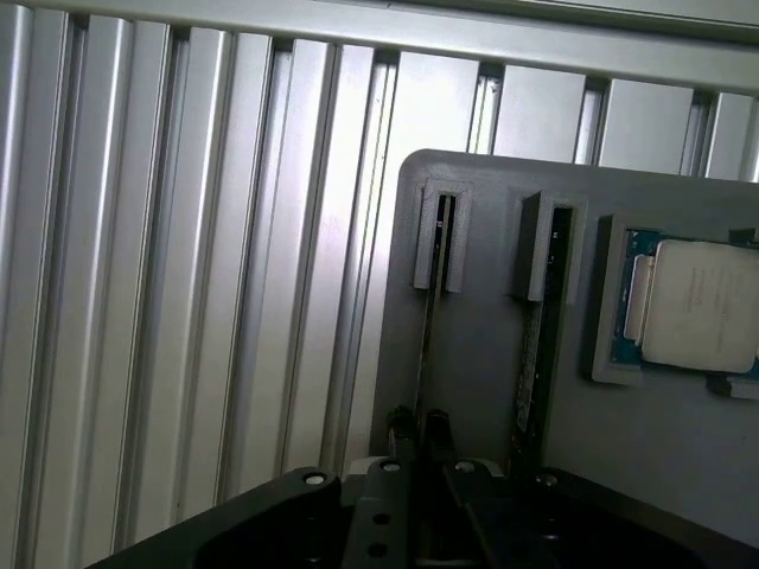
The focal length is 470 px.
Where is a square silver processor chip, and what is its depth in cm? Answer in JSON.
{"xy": [702, 314], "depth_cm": 15.2}
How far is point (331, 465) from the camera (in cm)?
18.2
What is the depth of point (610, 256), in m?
0.156
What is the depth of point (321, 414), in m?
0.181
